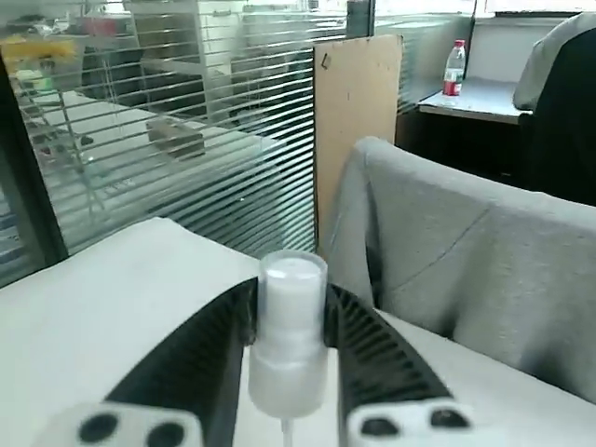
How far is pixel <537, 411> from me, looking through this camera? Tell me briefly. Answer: 16.2 in or so.
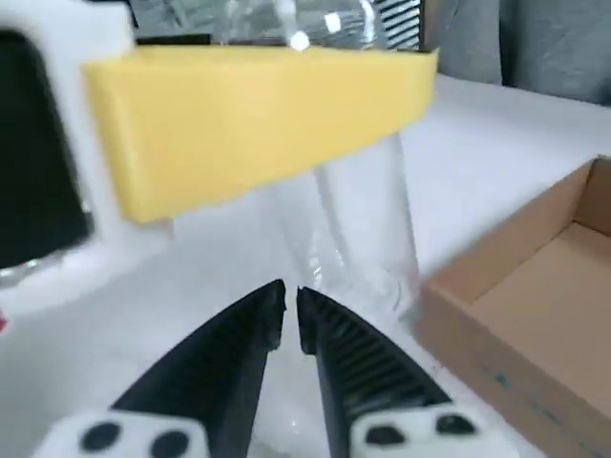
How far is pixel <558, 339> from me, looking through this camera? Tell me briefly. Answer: 9.4 in or so.
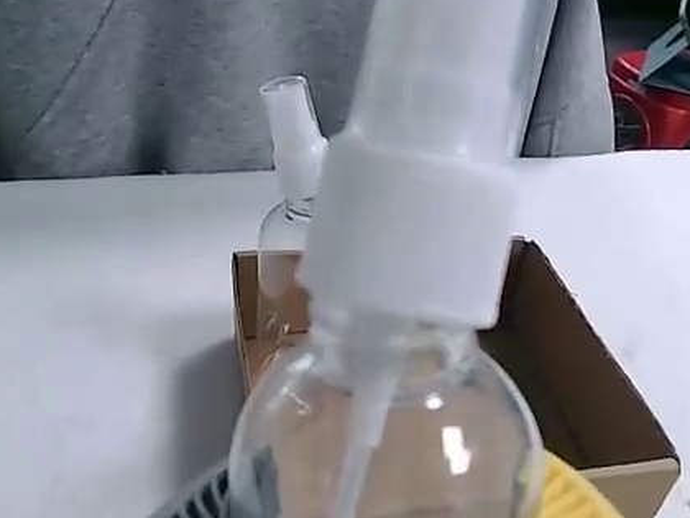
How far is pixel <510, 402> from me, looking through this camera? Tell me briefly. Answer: 5.0 in or so.
